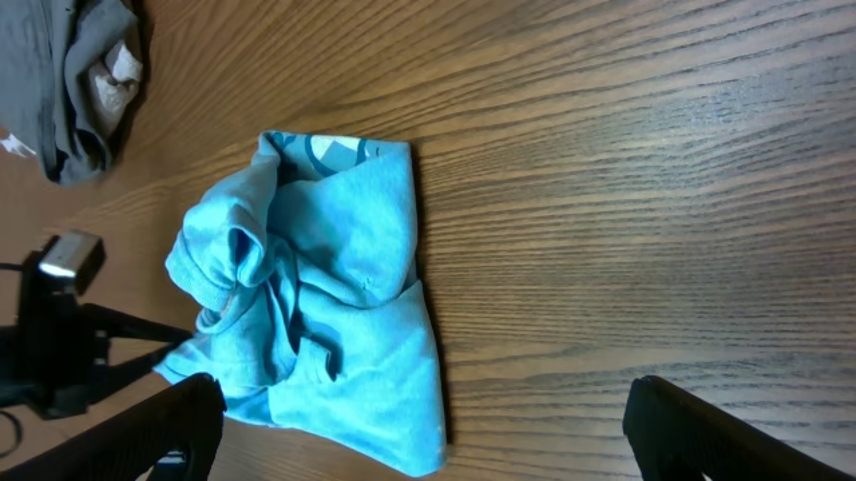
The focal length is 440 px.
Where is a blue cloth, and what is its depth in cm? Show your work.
Position in the image: (292, 258)
Edge pixels: (299, 427), (325, 136)
Size in pixels = sqrt((325 - 299)^2 + (427 - 136)^2) = 292 px
Physical size: about 20.1 cm
Distance = focal length * physical size / size in pixels = 440 * 20.1 / 292 = 30.3 cm
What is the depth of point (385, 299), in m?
0.26
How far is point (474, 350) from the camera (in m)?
0.26
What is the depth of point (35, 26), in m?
0.42
